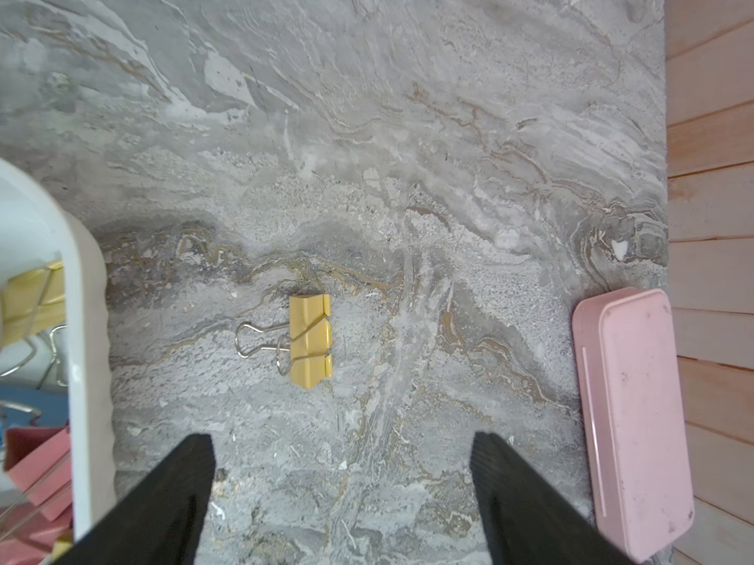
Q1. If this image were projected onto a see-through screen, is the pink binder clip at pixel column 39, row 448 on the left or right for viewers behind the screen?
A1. right

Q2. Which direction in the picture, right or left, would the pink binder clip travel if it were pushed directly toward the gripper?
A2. right

